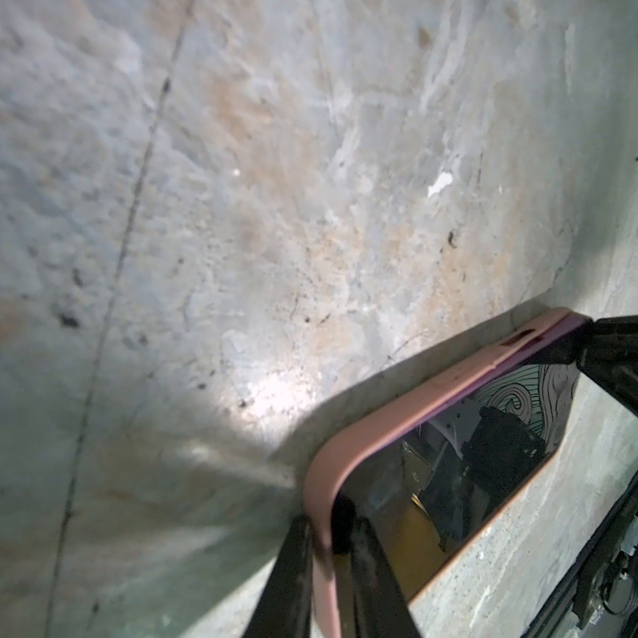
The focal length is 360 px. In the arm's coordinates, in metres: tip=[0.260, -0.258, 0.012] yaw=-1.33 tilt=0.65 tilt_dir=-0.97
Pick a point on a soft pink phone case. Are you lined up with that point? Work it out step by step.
Soft pink phone case: pixel (387, 424)
Spot straight below the gripper: (325, 536)
Error right in the picture ≈ 0.018 m
Error up in the picture ≈ 0.026 m
Picture right, in the arm's axes = (cos(yaw), sin(yaw)) = (cos(-1.33), sin(-1.33)) = (0.238, -0.971)
Picture up, in the arm's axes = (-sin(yaw), cos(yaw)) = (0.971, 0.238)
Move = error right × picture right + error up × picture up = 0.018 × (0.238, -0.971) + 0.026 × (0.971, 0.238) = (0.030, -0.011) m
New position = tip + move = (0.260, -0.258) + (0.030, -0.011) = (0.290, -0.269) m
Distance to move = √(0.030² + (-0.011)²) = 0.032 m
Lined up (within 0.02 m)? 0.032 ≥ 0.02, so no
